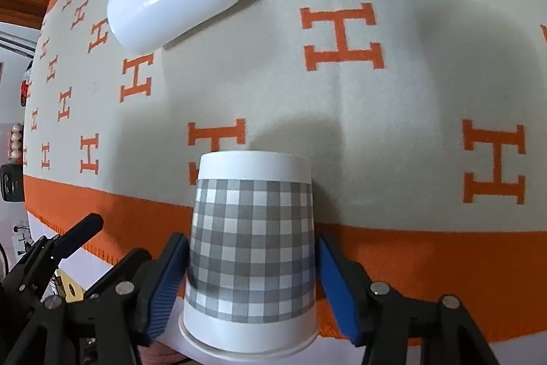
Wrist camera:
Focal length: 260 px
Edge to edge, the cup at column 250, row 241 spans 2 inches.
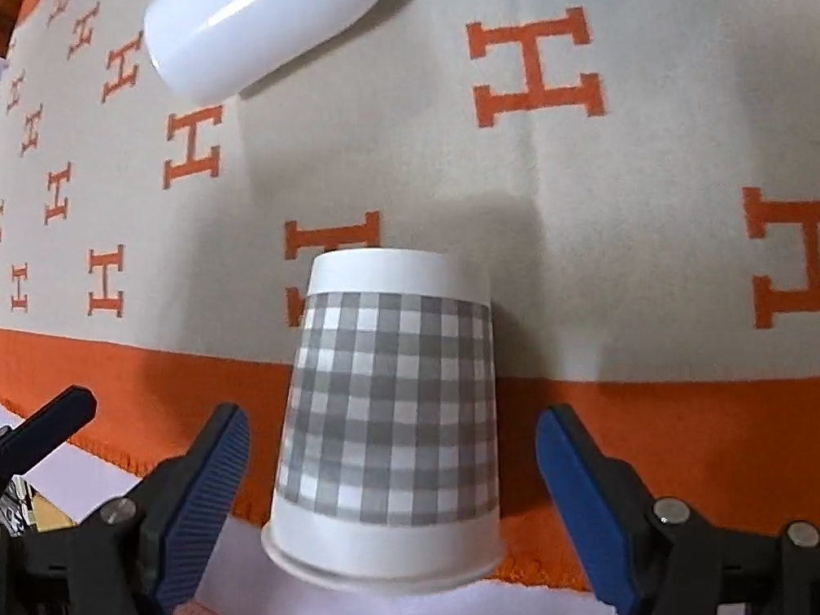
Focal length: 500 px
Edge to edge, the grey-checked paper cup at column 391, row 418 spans 2 inches.
